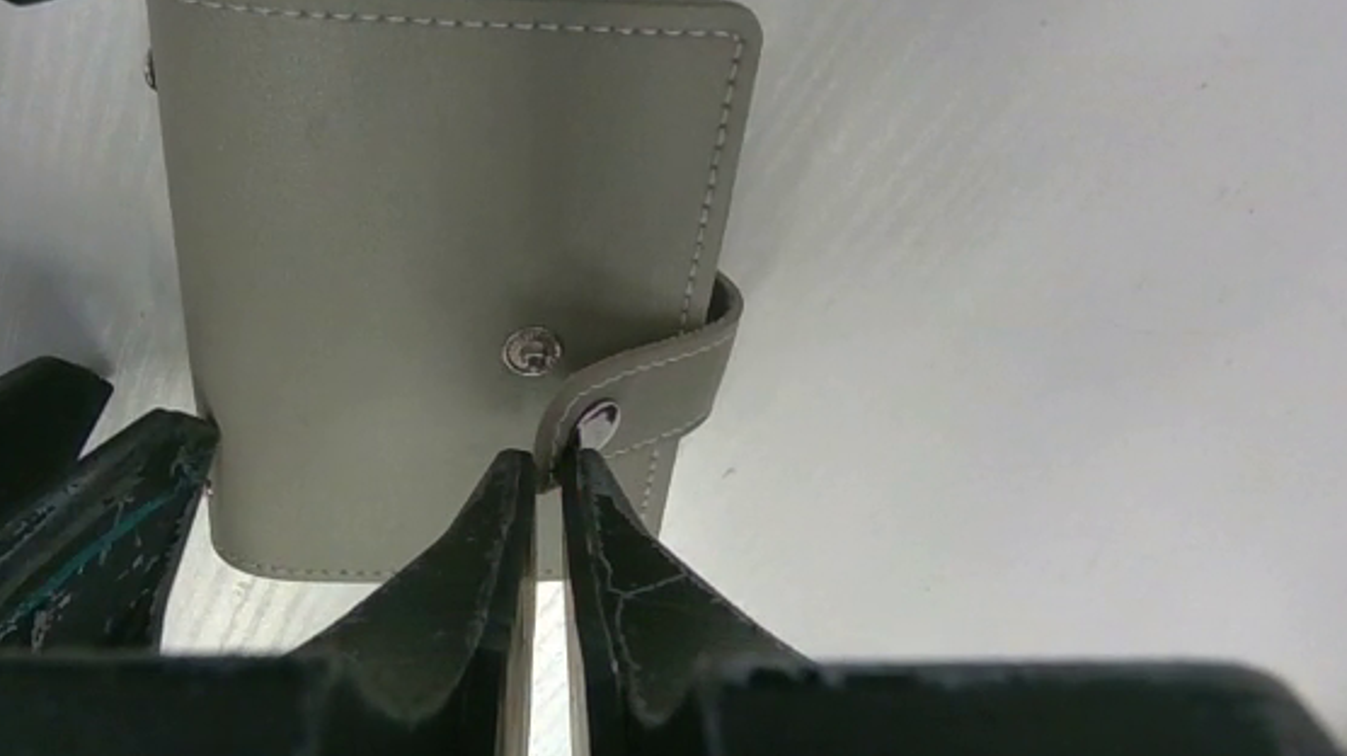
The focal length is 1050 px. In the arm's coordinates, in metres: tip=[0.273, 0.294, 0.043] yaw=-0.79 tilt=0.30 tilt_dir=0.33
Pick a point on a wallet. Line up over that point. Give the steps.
Wallet: at (451, 134)
Spot straight below the gripper: (536, 422)
Error right in the picture ≈ -0.010 m
Error up in the picture ≈ 0.045 m
Picture right, in the arm's axes = (cos(yaw), sin(yaw)) = (cos(-0.79), sin(-0.79)) = (0.704, -0.710)
Picture up, in the arm's axes = (-sin(yaw), cos(yaw)) = (0.710, 0.704)
Move = error right · picture right + error up · picture up = -0.010 · (0.704, -0.710) + 0.045 · (0.710, 0.704) = (0.025, 0.039) m
Target = tip + move = (0.273, 0.294) + (0.025, 0.039) = (0.298, 0.333) m
Length of the move = √(0.025² + 0.039²) = 0.046 m
Lined up before the move (within 0.02 m)? 0.046 ≥ 0.02, so no
